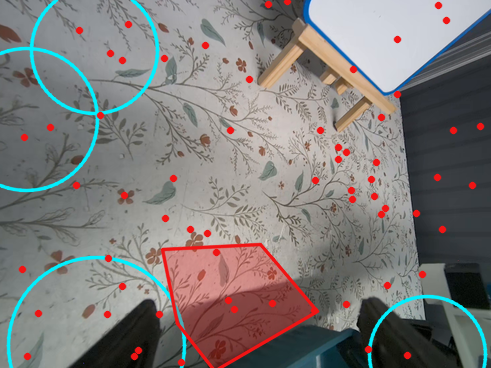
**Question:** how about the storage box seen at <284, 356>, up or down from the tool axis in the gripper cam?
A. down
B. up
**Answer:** A

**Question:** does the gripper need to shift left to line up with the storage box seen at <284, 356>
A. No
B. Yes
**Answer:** A

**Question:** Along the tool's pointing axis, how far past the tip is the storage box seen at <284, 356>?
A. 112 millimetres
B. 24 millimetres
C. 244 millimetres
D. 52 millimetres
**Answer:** D

